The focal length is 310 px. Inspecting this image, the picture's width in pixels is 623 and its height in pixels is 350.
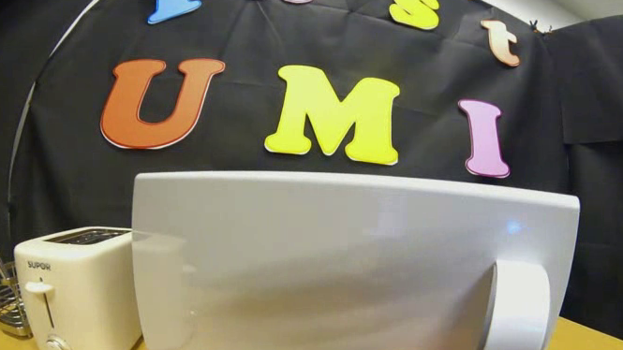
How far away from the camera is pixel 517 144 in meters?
0.810

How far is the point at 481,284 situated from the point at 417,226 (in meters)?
0.042

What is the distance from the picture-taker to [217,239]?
6.81 inches

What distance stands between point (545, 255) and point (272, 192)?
13.9 centimetres

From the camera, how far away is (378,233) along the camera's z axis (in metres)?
0.129

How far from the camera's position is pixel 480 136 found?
0.789 metres

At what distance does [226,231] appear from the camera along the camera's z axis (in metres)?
0.170

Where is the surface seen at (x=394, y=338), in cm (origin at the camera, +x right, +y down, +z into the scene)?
(3.8, 8.6, 11.6)

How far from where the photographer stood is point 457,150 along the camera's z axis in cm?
77.8

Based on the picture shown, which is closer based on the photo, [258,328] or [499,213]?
[499,213]

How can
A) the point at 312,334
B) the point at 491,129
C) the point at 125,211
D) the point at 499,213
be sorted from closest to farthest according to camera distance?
the point at 499,213
the point at 312,334
the point at 125,211
the point at 491,129

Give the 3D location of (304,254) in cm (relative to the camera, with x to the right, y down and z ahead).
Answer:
(-0.4, 4.4, 14.3)

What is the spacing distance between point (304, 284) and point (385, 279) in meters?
0.042

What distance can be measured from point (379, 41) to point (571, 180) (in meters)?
0.853

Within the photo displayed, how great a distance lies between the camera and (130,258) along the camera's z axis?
323 mm

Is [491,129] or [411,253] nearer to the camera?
[411,253]

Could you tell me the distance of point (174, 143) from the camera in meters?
0.671

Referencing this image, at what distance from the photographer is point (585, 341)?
0.269 metres

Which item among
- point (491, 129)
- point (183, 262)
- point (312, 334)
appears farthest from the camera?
point (491, 129)

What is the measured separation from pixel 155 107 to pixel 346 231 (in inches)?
28.33

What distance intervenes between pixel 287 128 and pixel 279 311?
2.100 ft

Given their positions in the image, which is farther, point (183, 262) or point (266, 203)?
point (183, 262)

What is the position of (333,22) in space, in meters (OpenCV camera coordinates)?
(0.046, -0.550, 0.829)
